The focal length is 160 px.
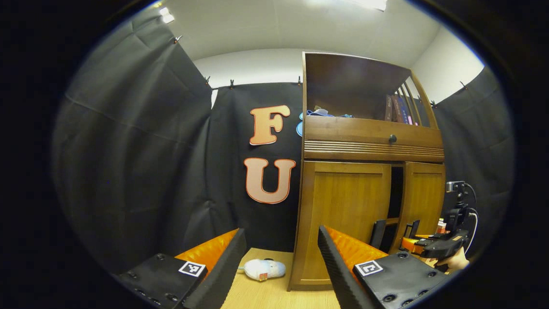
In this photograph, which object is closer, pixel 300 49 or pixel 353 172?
pixel 353 172

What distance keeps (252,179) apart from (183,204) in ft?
1.534

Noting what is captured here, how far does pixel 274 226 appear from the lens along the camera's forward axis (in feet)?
2.996

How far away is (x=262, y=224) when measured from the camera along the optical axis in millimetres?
925

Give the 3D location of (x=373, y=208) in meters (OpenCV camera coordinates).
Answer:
(0.285, 0.176, 0.357)

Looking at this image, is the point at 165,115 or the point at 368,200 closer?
the point at 368,200

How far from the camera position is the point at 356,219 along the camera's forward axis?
0.362 meters

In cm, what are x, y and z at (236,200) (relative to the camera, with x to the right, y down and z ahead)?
(-25.9, 34.7, 97.2)

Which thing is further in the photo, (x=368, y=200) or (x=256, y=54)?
(x=256, y=54)

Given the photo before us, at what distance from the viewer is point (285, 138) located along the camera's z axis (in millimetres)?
976

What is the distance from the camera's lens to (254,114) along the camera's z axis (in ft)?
3.485

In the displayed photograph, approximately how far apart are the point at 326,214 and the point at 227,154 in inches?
31.79

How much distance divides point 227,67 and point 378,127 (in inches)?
91.38

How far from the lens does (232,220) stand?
94.9 cm

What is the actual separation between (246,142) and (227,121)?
0.245 meters

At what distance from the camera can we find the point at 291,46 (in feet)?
6.191

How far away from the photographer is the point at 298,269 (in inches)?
14.21

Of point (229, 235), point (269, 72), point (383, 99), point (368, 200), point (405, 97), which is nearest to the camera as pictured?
point (229, 235)

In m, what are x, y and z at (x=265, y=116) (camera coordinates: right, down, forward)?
(-0.062, -0.301, 1.042)

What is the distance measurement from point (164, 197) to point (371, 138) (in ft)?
2.942

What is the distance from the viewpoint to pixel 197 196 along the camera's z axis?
81.9 centimetres

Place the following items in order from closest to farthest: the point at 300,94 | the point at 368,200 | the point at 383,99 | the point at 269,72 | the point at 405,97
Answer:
the point at 368,200 < the point at 405,97 < the point at 383,99 < the point at 300,94 < the point at 269,72

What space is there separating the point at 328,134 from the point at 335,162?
95 mm
